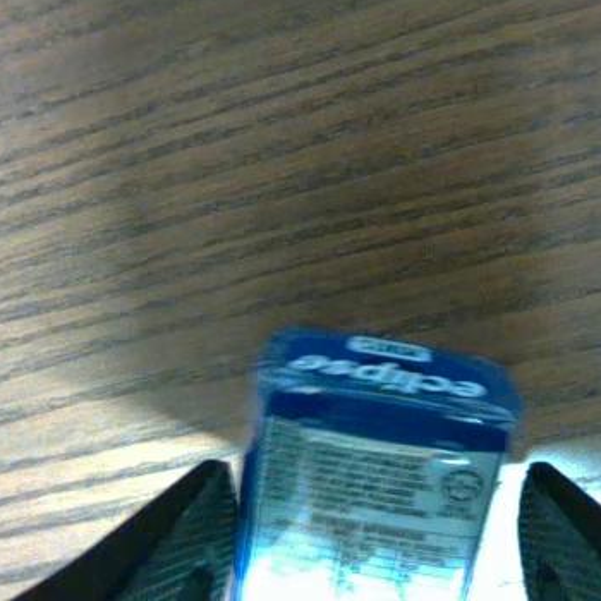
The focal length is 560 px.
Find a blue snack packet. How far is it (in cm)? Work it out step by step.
Location: (388, 418)
Edges: (245, 460), (492, 495)
Size in the image = sqrt((492 - 245)^2 + (495 - 460)^2) = 249 px
Real size ≈ 3.7 cm
Depth = focal length * real size / size in the image = 560 * 3.7 / 249 = 8.3 cm
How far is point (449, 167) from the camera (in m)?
0.092
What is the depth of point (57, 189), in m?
0.099
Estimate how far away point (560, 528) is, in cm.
7.4
